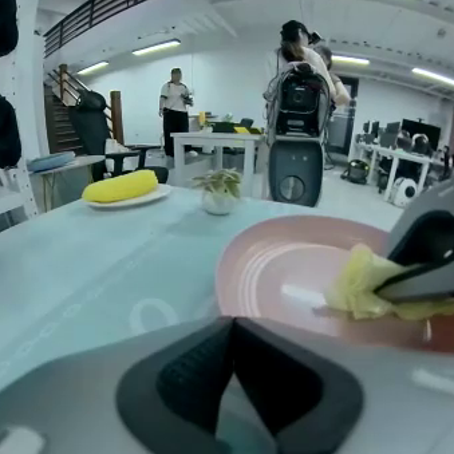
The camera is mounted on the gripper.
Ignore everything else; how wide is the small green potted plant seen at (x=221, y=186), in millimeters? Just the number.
65
